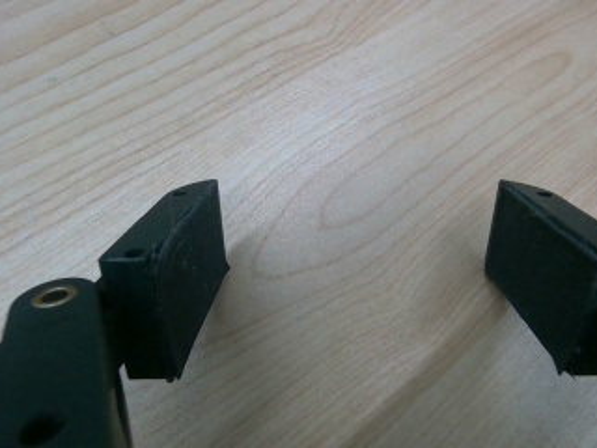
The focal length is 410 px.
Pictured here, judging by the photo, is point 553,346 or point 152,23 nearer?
point 553,346

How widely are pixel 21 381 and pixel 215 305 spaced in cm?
5.1

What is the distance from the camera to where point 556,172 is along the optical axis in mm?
113

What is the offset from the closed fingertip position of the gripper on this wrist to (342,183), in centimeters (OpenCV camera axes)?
(-0.2, -0.7, 0.9)

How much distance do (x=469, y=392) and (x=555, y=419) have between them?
0.02 meters

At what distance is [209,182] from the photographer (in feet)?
0.32

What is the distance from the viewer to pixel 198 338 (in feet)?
0.33

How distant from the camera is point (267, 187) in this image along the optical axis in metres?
0.12

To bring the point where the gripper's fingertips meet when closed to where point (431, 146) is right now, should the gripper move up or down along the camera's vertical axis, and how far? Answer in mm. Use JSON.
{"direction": "up", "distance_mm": 19}

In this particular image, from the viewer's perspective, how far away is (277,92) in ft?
0.43

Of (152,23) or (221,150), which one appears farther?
(152,23)

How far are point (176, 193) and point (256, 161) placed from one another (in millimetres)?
33

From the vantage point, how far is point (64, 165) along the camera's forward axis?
123 mm

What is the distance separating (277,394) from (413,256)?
0.158ft

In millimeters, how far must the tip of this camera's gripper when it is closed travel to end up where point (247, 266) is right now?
31

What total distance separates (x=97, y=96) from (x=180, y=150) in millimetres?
35

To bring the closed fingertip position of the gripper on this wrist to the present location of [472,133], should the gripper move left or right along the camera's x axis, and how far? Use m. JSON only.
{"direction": "right", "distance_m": 0.040}

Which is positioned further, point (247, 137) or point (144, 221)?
point (247, 137)

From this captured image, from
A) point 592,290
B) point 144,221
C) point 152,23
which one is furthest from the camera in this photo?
point 152,23

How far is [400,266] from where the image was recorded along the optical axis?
0.343 feet

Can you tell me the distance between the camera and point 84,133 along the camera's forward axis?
127mm

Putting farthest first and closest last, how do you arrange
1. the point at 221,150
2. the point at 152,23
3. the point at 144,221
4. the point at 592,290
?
the point at 152,23
the point at 221,150
the point at 144,221
the point at 592,290

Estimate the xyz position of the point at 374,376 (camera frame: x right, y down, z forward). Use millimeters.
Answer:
(18, 36, 94)

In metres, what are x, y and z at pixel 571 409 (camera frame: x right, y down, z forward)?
(0.063, 0.043, 0.088)

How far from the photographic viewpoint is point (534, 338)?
95 mm

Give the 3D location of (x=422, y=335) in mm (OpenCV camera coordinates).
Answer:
(30, 27, 97)

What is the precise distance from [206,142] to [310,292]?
0.182 ft
